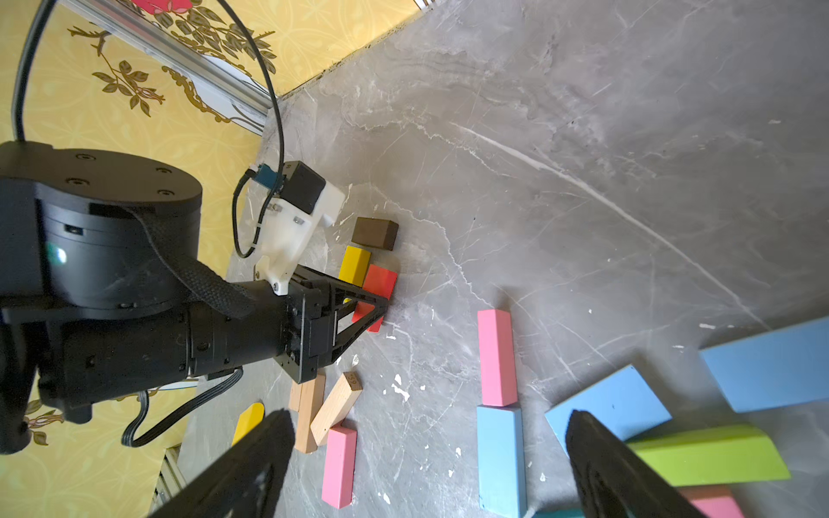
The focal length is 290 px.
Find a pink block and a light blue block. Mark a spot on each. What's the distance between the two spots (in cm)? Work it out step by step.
Pink block: pixel (499, 387), depth ≈ 19.6 cm
Light blue block: pixel (502, 479), depth ≈ 19.4 cm
Gap in the image plane ≈ 5.7 cm
Depth gap = 19.6 - 19.4 = 0.2 cm
Distance = √(gap in the image plane² + depth gap²) = √(5.7² + 0.2²) = 5.7 cm
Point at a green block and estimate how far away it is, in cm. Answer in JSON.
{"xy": [726, 454], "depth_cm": 13.0}
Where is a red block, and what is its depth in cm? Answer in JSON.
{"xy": [381, 279], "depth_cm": 30.4}
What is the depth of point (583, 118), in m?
0.231
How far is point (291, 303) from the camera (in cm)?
19.9
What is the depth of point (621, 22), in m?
0.231
